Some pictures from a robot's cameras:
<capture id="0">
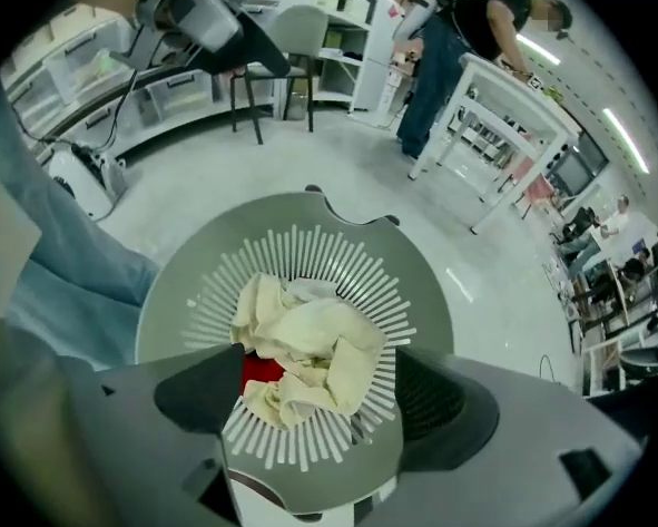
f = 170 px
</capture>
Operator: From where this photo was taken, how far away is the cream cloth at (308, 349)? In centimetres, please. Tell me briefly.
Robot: Roughly 25.2 cm from the viewpoint.
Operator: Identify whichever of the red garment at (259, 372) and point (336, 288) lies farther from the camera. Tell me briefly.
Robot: The farther one is point (336, 288).
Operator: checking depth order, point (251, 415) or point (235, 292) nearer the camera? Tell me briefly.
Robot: Pretty sure it's point (251, 415).
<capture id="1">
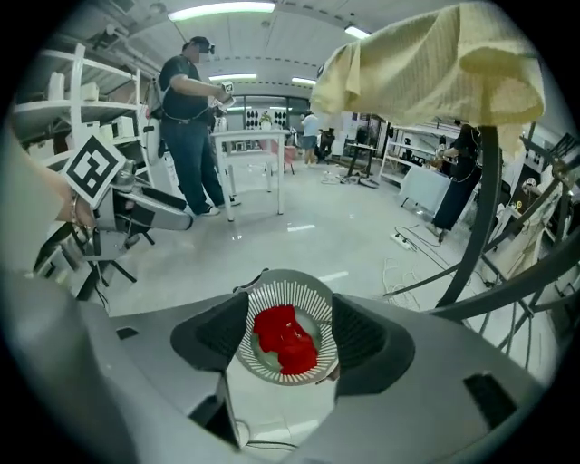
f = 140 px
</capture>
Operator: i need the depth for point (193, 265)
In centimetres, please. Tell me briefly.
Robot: It's 79.3 cm away.
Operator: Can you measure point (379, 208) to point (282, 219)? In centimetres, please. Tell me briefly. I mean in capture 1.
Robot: My estimate is 132.2 cm.
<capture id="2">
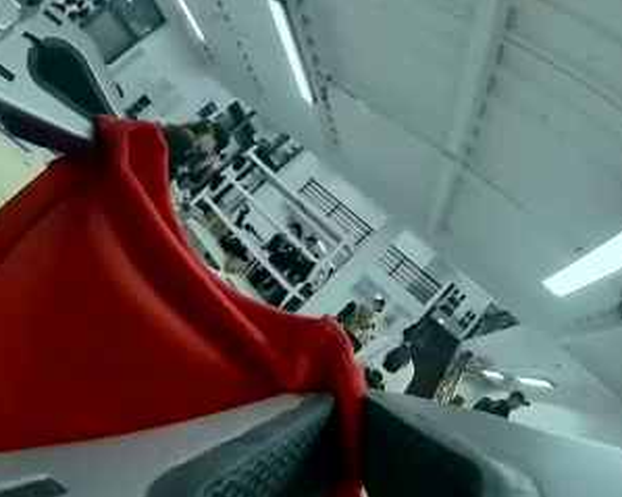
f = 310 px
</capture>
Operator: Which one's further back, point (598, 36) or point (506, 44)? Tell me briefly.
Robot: The more distant is point (506, 44).
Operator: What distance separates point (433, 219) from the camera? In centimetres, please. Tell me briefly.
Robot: 336.1 cm from the camera.
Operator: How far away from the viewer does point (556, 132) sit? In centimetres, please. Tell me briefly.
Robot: Roughly 147.3 cm.
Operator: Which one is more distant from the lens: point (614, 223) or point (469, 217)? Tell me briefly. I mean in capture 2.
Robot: Point (469, 217), it's more distant.
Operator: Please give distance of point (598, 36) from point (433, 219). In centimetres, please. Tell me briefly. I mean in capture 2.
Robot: Straight line: 255.5 cm.
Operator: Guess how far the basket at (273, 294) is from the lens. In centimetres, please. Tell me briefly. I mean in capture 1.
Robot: The basket at (273, 294) sits about 51.3 cm away.
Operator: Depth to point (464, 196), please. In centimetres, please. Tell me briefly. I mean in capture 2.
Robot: 278.1 cm or so.
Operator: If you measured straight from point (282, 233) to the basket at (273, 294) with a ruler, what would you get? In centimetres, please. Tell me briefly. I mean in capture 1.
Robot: Looks like 65.3 cm.
